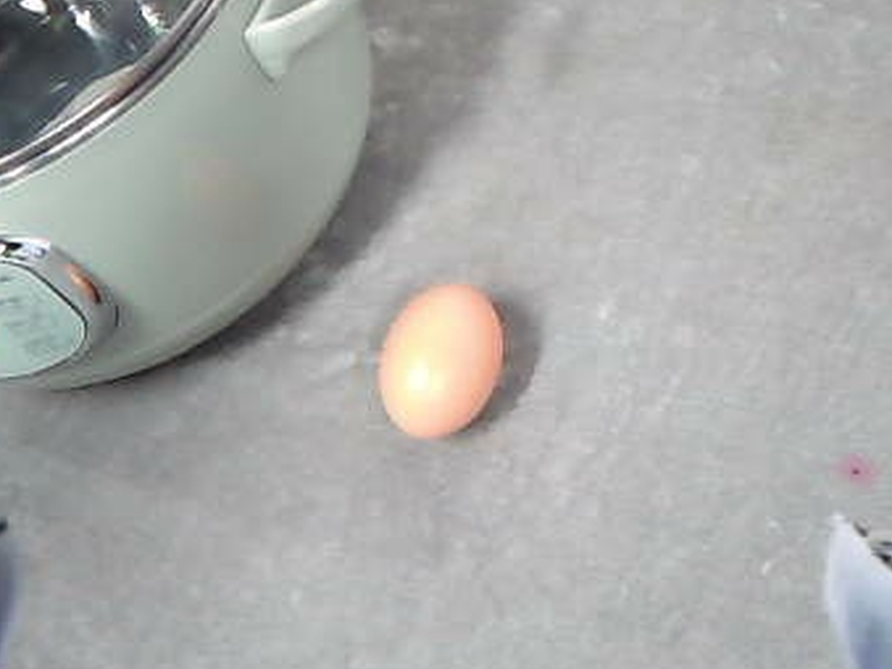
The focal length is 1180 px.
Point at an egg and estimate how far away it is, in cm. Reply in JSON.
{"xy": [443, 351], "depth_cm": 41.0}
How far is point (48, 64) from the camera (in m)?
0.53
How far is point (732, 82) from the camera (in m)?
0.48
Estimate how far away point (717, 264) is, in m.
0.44
